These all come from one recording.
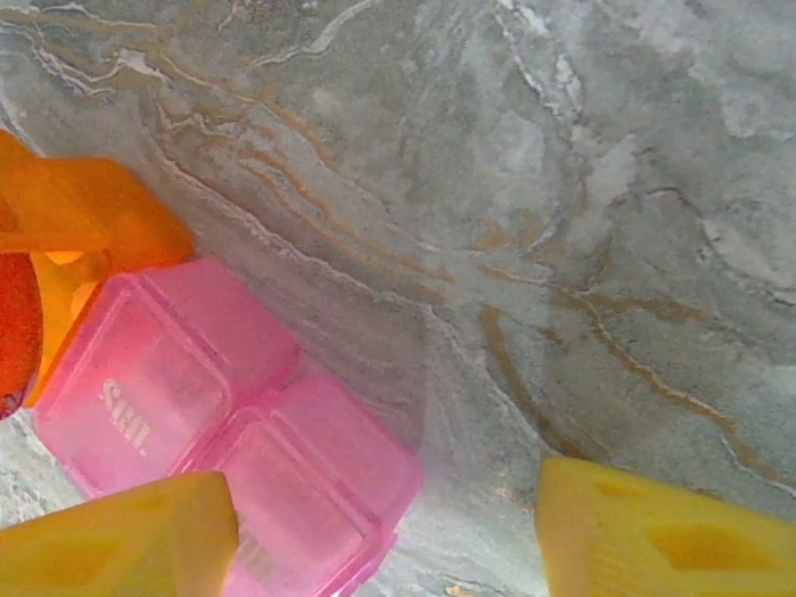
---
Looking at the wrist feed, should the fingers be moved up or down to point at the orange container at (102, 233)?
up
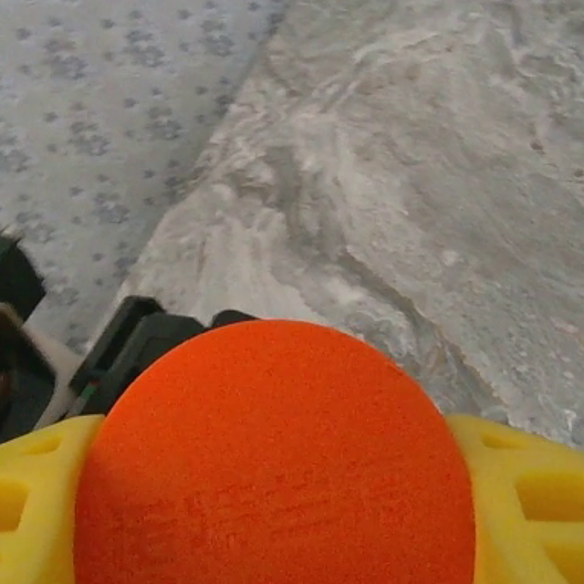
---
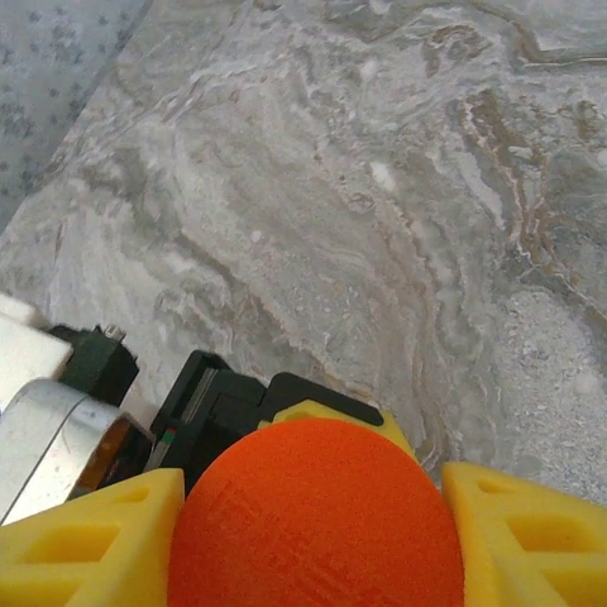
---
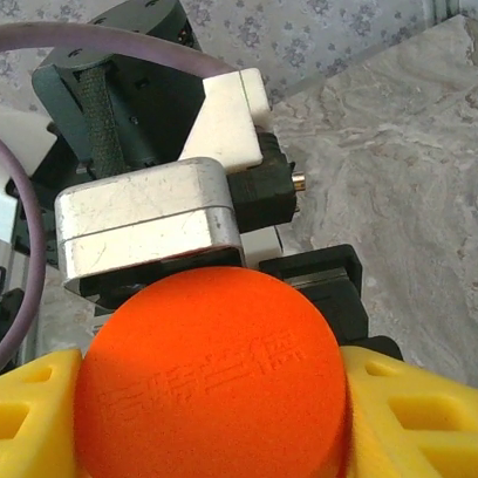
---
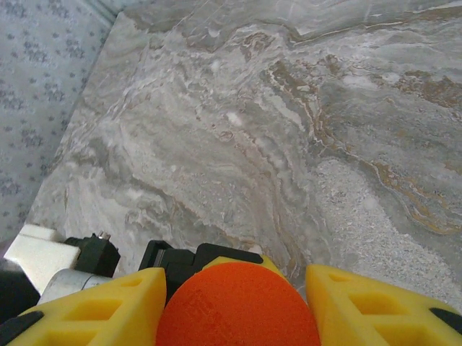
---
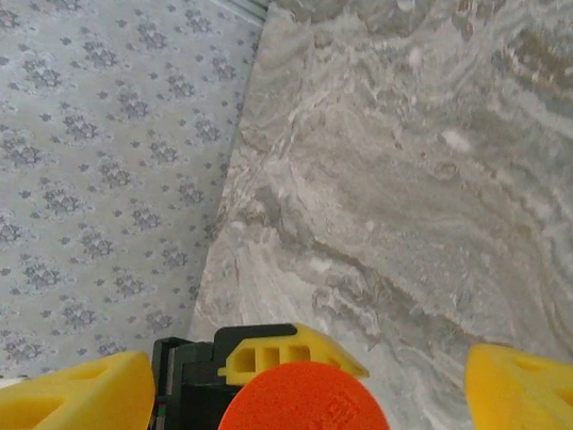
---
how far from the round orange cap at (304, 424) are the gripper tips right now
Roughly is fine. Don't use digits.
three centimetres
